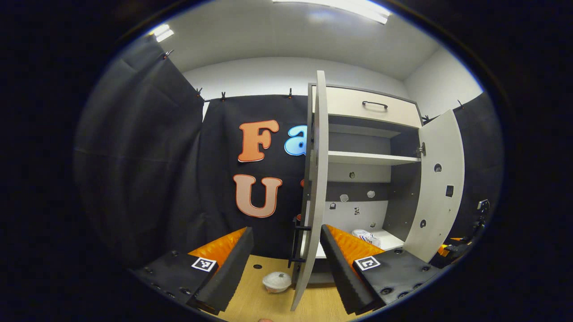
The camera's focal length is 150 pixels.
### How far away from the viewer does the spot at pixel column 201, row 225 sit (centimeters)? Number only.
70.5

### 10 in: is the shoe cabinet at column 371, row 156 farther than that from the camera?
Yes

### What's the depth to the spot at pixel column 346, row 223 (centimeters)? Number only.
69.0

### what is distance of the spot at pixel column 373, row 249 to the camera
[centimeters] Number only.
7.7

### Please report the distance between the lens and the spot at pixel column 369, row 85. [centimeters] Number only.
112.2

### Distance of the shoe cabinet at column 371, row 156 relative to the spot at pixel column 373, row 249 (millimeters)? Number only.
449

